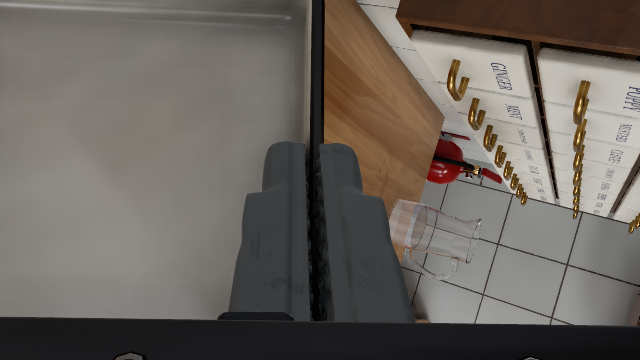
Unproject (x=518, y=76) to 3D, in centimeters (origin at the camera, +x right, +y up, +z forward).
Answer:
(18.4, 9.6, 52.6)

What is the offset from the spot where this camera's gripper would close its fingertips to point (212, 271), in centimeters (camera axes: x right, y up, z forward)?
(-2.9, -2.9, 0.3)

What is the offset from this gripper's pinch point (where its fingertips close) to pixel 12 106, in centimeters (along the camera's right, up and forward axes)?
(-9.5, 2.2, 1.8)

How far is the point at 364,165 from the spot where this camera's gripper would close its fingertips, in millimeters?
1036

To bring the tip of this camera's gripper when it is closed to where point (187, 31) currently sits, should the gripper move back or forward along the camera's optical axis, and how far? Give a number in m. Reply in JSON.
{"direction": "forward", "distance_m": 0.032}

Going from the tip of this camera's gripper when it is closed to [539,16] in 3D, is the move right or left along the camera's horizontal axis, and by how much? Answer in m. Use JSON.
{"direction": "right", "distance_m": 0.182}

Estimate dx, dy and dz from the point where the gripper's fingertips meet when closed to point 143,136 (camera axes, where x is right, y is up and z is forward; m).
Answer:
(-0.053, 0.012, 0.017)

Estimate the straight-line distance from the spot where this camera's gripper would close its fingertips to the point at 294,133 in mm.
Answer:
25

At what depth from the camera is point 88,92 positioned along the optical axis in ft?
0.608

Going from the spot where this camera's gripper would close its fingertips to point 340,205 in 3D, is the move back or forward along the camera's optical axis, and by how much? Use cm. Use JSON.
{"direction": "back", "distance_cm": 3.6}

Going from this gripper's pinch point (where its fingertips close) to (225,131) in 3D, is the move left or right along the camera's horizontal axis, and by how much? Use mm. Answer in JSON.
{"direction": "left", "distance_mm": 28}

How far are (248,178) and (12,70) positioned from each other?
86 mm

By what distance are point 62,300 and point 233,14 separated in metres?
0.108

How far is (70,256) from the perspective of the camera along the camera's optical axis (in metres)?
0.166

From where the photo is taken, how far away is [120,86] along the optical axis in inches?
7.35

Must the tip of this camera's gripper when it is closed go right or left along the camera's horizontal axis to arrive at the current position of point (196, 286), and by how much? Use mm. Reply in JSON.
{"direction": "left", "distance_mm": 33}

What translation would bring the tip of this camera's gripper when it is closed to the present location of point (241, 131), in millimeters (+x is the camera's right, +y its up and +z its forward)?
(-23, 14, 20)

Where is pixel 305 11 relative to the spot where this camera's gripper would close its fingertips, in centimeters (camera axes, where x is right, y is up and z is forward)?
(-0.2, 5.5, 2.8)

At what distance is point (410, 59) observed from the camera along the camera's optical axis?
1.215 meters
